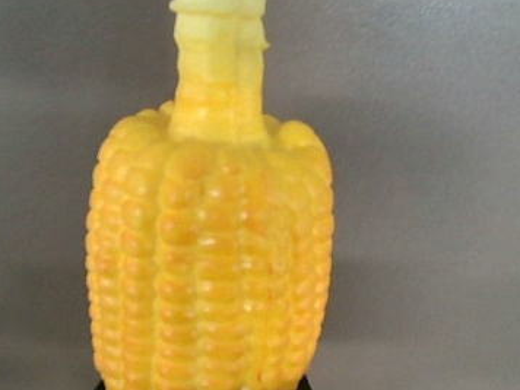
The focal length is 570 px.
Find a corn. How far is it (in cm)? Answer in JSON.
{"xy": [209, 238], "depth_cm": 11.0}
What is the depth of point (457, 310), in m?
0.17
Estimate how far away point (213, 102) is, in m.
0.12
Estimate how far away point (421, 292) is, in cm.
16.7
